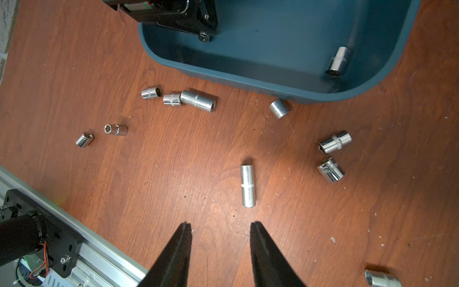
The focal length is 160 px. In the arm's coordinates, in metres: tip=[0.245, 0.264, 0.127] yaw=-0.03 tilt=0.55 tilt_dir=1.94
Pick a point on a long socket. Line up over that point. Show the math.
Long socket: pixel (247, 185)
Spot straight below the gripper: (244, 190)
Gap right in the image ≈ 0.004 m
Gap up in the image ≈ 0.006 m
Image right, in the arm's axes = (cos(yaw), sin(yaw)) = (cos(-0.03), sin(-0.03)) = (1.000, -0.030)
Image up, in the arm's axes = (-sin(yaw), cos(yaw)) = (0.030, 1.000)
Move = gap right * image right + gap up * image up = 0.004 * (1.000, -0.030) + 0.006 * (0.030, 1.000) = (0.004, 0.006) m
Target = tip + move = (0.245, 0.264) + (0.004, 0.006) = (0.249, 0.270) m
Distance to move = sqrt(0.004^2 + 0.006^2) = 0.007 m
Lined up before the move (within 0.02 m)? 0.007 < 0.02, so yes
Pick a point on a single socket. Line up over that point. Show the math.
Single socket: pixel (279, 108)
Spot straight below the gripper: (244, 190)
Gap right in the image ≈ 0.041 m
Gap up in the image ≈ 0.092 m
Image right, in the arm's axes = (cos(yaw), sin(yaw)) = (cos(-0.03), sin(-0.03)) = (1.000, -0.030)
Image up, in the arm's axes = (-sin(yaw), cos(yaw)) = (0.030, 1.000)
Move = gap right * image right + gap up * image up = 0.041 * (1.000, -0.030) + 0.092 * (0.030, 1.000) = (0.044, 0.091) m
Target = tip + move = (0.245, 0.264) + (0.044, 0.091) = (0.289, 0.355) m
Distance to move = sqrt(0.044^2 + 0.091^2) = 0.101 m
Lined up before the move (within 0.02 m)? 0.101 >= 0.02, so no
